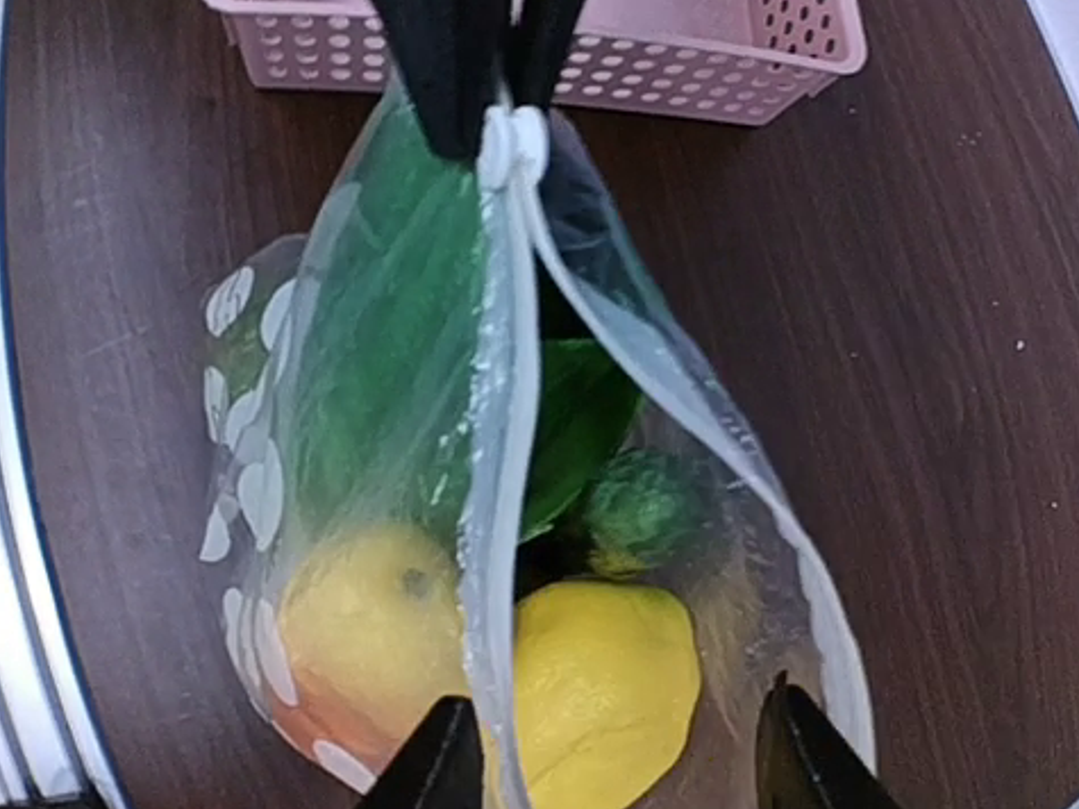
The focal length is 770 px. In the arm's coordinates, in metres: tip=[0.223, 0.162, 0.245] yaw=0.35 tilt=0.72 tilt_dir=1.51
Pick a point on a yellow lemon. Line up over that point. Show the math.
Yellow lemon: pixel (607, 666)
Going straight down, the gripper lands at: (438, 572)
Error right in the image ≈ 0.027 m
Error up in the image ≈ -0.011 m
Image right, in the arm's axes = (cos(yaw), sin(yaw)) = (cos(0.35), sin(0.35)) = (0.939, 0.343)
Image up, in the arm's axes = (-sin(yaw), cos(yaw)) = (-0.343, 0.939)
Move = error right · image right + error up · image up = 0.027 · (0.939, 0.343) + (-0.011) · (-0.343, 0.939) = (0.029, -0.001) m
New position = tip + move = (0.223, 0.162) + (0.029, -0.001) = (0.252, 0.161) m
Length of the move = √(0.029² + (-0.001)²) = 0.029 m
Lined up before moving (within 0.02 m)? 0.029 ≥ 0.02, so no
